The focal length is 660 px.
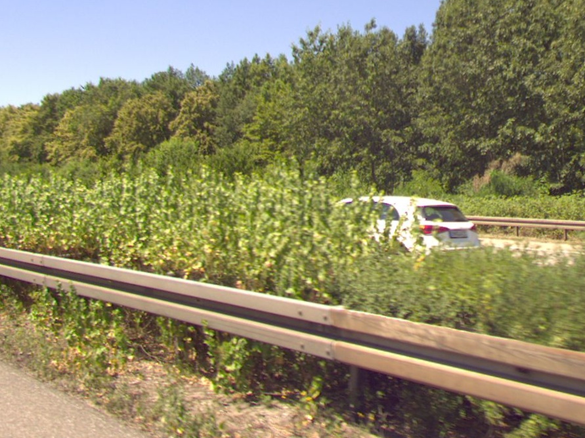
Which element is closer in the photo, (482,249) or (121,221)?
(482,249)

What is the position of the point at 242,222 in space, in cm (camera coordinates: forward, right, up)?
(541, -38, -2)

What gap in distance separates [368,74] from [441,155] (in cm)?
700

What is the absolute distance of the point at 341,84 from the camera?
41161 millimetres

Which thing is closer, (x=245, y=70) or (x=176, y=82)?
(x=245, y=70)

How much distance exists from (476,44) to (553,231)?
30026mm

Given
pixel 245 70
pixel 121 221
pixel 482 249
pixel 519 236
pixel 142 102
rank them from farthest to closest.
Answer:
1. pixel 142 102
2. pixel 245 70
3. pixel 121 221
4. pixel 482 249
5. pixel 519 236

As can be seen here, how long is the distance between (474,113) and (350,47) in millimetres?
9718

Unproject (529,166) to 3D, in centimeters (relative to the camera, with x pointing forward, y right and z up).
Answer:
(3293, 1242, 266)

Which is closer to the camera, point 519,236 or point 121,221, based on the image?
point 519,236

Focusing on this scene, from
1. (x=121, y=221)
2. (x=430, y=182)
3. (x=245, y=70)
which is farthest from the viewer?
(x=245, y=70)

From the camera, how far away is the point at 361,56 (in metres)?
41.4

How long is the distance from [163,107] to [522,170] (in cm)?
5324

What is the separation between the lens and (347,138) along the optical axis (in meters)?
43.5

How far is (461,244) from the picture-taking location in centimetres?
480

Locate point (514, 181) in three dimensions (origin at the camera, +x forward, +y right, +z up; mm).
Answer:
(32017, 11276, 1789)

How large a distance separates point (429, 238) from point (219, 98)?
66319 mm

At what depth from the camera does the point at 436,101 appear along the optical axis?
41969 millimetres

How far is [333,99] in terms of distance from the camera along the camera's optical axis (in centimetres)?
4556

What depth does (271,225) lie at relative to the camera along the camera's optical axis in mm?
5260

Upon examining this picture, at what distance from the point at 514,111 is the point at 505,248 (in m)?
31.9

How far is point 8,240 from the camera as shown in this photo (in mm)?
7945

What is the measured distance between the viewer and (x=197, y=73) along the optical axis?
262 ft
